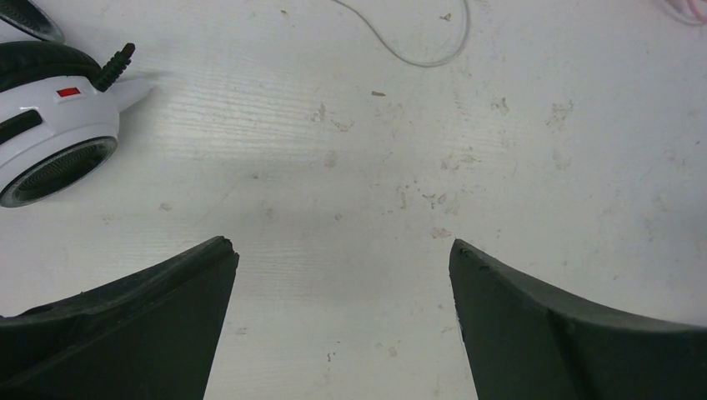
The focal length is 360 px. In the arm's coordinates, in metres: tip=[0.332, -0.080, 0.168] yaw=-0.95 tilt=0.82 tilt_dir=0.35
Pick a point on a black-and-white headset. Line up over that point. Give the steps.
Black-and-white headset: pixel (59, 125)
Spot straight below the gripper: (294, 204)
Gap right in the picture ≈ -0.128 m
Gap up in the picture ≈ 0.052 m
Picture right, in the arm's axes = (cos(yaw), sin(yaw)) = (cos(-0.95), sin(-0.95)) = (0.582, -0.813)
Picture up, in the arm's axes = (-sin(yaw), cos(yaw)) = (0.813, 0.582)
Move = gap right · picture right + gap up · picture up = -0.128 · (0.582, -0.813) + 0.052 · (0.813, 0.582) = (-0.032, 0.134) m
Goal = tip + move = (0.332, -0.080) + (-0.032, 0.134) = (0.300, 0.054) m
Length of the move = √((-0.032)² + 0.134²) = 0.138 m
Already lined up (within 0.02 m)? 0.138 ≥ 0.02, so no
